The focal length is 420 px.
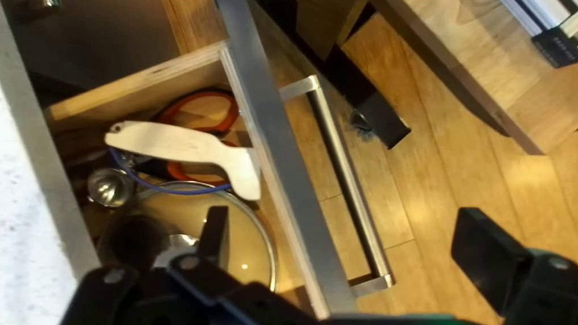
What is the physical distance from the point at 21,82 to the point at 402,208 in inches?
40.32

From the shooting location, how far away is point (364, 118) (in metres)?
1.042

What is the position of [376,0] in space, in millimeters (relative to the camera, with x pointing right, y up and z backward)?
(95, 178, -473)

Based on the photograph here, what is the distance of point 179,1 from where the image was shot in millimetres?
1144

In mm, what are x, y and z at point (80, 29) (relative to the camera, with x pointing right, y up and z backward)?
(-219, 139, -429)

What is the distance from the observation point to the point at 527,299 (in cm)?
9.7

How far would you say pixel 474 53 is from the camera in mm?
419

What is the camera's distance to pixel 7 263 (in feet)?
0.793

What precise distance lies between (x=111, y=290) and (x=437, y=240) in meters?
1.158

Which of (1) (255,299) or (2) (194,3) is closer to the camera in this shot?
(1) (255,299)

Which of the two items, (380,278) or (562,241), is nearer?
(380,278)

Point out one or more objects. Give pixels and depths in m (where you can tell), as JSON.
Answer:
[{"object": "wooden bench", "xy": [441, 46], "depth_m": 0.425}, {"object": "glass lid", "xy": [247, 245]}]

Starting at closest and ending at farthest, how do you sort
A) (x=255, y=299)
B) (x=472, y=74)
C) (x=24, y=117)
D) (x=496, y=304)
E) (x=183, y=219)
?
(x=255, y=299) < (x=496, y=304) < (x=24, y=117) < (x=183, y=219) < (x=472, y=74)

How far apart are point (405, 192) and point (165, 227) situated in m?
0.884

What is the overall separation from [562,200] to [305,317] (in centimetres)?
128.6

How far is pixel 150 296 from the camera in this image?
107mm

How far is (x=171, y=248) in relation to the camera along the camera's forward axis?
373 mm

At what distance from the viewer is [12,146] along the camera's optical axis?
0.798 feet
